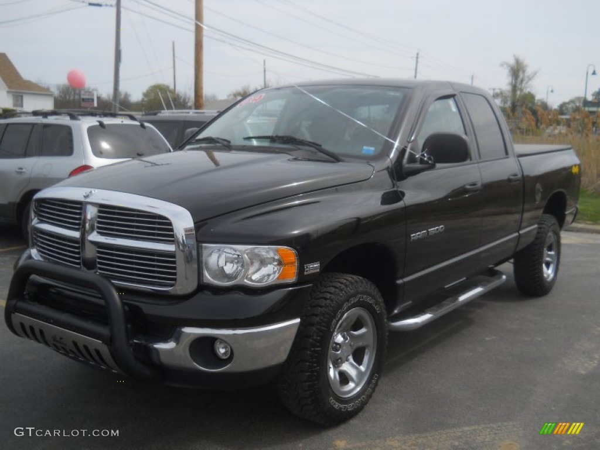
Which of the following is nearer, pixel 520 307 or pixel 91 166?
pixel 520 307

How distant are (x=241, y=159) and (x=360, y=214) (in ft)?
2.73

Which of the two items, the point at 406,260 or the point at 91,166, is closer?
the point at 406,260

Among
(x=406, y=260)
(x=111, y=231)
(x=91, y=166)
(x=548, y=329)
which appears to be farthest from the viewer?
(x=91, y=166)

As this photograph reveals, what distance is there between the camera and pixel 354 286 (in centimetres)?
335

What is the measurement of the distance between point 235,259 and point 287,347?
49 cm

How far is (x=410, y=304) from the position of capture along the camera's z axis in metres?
4.04

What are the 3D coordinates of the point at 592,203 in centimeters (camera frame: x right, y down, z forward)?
(588, -43, 1281)

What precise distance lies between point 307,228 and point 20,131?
6656mm

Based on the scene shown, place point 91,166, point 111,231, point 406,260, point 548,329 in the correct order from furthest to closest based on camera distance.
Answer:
point 91,166
point 548,329
point 406,260
point 111,231

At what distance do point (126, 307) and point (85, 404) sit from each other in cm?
99

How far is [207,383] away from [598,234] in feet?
29.9

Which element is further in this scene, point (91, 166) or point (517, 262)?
point (91, 166)

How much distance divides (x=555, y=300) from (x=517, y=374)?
2.14 metres

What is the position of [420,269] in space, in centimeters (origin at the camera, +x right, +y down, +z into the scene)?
(76, 28, 402)

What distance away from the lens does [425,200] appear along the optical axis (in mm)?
3967

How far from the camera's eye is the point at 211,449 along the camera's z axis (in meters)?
3.17

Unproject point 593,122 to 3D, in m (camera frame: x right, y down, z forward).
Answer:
(6.72, -2.34, 14.60)

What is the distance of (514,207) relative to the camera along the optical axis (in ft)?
17.0

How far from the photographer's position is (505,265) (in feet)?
25.4

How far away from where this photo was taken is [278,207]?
3139 millimetres

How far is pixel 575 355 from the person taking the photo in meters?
4.61

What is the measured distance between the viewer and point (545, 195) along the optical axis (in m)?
5.80
